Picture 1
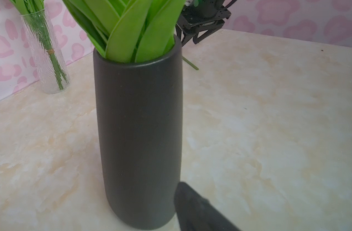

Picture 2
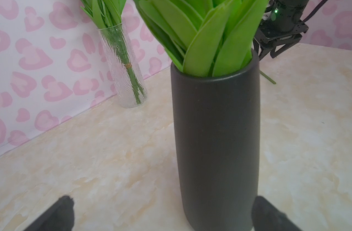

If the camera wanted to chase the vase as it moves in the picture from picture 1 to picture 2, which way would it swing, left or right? Right
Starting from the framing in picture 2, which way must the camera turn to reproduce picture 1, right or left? Right
